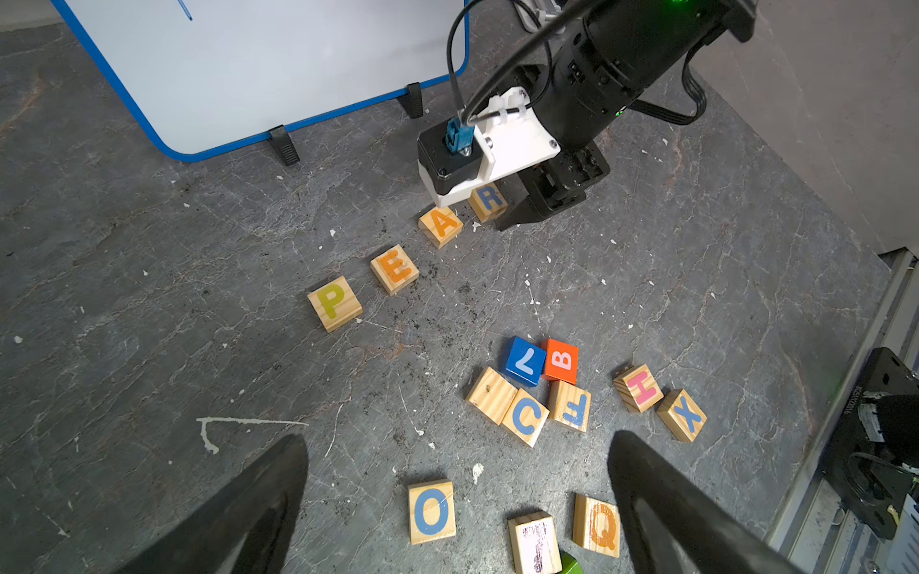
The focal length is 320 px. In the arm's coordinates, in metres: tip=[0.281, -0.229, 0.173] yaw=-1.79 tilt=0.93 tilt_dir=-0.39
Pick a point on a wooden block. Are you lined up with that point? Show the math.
Wooden block: at (333, 300)
Where the gripper would land if lowered straight down: (411, 444)
Offset right in the image ≈ -0.066 m
Offset up in the image ≈ 0.094 m
Image right, in the arm's axes = (cos(yaw), sin(yaw)) = (cos(-1.79), sin(-1.79)) = (-0.217, -0.976)
Image up, in the arm's axes = (-sin(yaw), cos(yaw)) = (0.976, -0.217)
Move = offset right × image right + offset up × image up = -0.066 × (-0.217, -0.976) + 0.094 × (0.976, -0.217) = (0.106, 0.044) m
New position = tip + move = (0.281, -0.229) + (0.106, 0.044) = (0.387, -0.185) m
Distance to move = √(0.106² + 0.044²) = 0.115 m
Lined up (within 0.02 m)? 0.115 ≥ 0.02, so no
